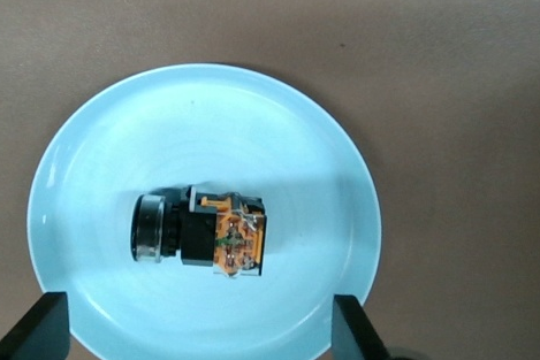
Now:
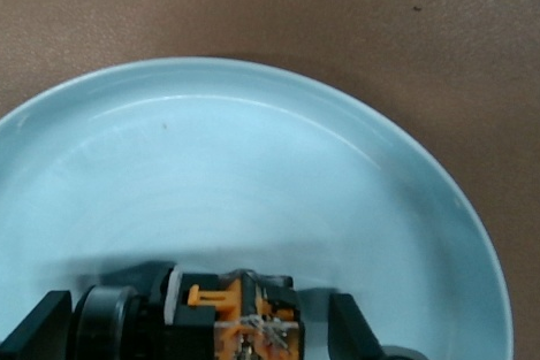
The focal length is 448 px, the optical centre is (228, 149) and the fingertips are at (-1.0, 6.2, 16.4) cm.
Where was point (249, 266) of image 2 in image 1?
[236, 190]
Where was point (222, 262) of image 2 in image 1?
[221, 187]
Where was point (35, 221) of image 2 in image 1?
[107, 155]
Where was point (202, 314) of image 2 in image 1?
[209, 209]
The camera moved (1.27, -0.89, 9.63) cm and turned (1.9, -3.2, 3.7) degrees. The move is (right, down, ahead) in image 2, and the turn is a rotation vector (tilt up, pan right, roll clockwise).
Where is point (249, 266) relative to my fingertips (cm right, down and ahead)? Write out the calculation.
Same point in image 1: (236, 190)
Lens distortion: small
Without the rotation = (236, 190) rotated by (-1.9, 3.2, -3.7) degrees = (264, 204)
Parallax in y = 204 − 266 = -62 px
Pixels from centre = 204 − 149 = 55 px
Depth = (focal length × move down − pixels from centre × move ahead) / parallax = (448 × (-0.89) − 55 × 9.63) / (-62) = (-398.72 − 529.65) / (-62) = -928.37 / (-62) = 15.0 cm
Right of the camera = (x − centre x) × depth / focal length = (249 − 228) × 15.0 / 448 = 0.7 cm
Down from the camera = (y − centre y) × depth / focal length = (266 − 149) × 15.0 / 448 = 3.9 cm
Offset = (right, down, depth) − fingertips = (0.7, 3.9, 15.0) − (-1.0, 6.2, 16.4) = (1.7, -2.3, -1.4) cm
Would closing now pinch that exact spot? no
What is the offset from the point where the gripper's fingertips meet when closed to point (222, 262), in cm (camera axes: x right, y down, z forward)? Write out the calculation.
Same point in image 1: (221, 187)
Lens distortion: small
Without the rotation = (221, 187) rotated by (-1.9, 3.2, -3.7) degrees = (249, 202)
Parallax in y = 202 − 262 = -60 px
Pixels from centre = 202 − 149 = 53 px
Depth = (focal length × move down − pixels from centre × move ahead) / parallax = (448 × (-0.89) − 53 × 9.63) / (-60) = (-398.72 − 510.39) / (-60) = -909.11 / (-60) = 15.2 cm
Right of the camera = (x − centre x) × depth / focal length = (222 − 228) × 15.2 / 448 = -0.2 cm
Down from the camera = (y − centre y) × depth / focal length = (262 − 149) × 15.2 / 448 = 3.8 cm
Offset = (right, down, depth) − fingertips = (-0.2, 3.8, 15.2) − (-1.0, 6.2, 16.4) = (0.8, -2.4, -1.2) cm
Would closing now pinch that exact spot? no
